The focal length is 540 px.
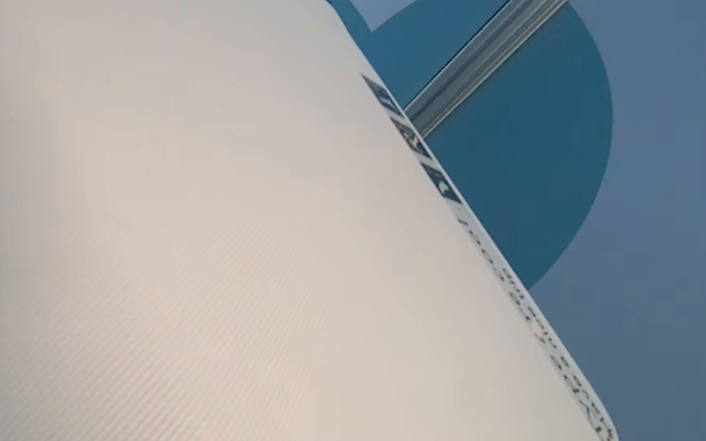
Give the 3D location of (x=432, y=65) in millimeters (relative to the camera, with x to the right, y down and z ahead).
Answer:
(87, -176, 807)

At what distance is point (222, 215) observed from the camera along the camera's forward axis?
0.12 metres

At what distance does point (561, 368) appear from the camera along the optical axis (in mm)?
244

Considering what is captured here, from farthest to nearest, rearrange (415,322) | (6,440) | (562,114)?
(562,114)
(415,322)
(6,440)

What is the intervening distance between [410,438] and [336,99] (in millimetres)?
132

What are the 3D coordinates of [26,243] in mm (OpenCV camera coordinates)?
(-55, 3, 83)

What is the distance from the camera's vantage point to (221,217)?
0.12 metres

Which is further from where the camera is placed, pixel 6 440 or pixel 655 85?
pixel 655 85

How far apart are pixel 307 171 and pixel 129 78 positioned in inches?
2.24

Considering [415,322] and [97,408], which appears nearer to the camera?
[97,408]

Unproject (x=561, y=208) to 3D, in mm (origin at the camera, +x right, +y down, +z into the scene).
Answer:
(237, -2, 762)

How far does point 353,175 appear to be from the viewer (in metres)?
0.19

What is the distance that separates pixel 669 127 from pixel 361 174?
2.050 feet

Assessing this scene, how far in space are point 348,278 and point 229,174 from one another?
3.9 cm

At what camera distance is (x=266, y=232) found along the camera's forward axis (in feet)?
0.41

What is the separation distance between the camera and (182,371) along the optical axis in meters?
0.09

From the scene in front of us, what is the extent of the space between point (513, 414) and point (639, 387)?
1.961 feet

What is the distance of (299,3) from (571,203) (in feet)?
1.89

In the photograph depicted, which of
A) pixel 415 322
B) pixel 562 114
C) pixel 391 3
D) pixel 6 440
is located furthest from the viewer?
pixel 562 114

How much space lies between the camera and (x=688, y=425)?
66.5cm

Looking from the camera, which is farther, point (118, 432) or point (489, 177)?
point (489, 177)

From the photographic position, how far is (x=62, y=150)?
9.6cm

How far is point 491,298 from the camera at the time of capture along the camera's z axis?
220 millimetres
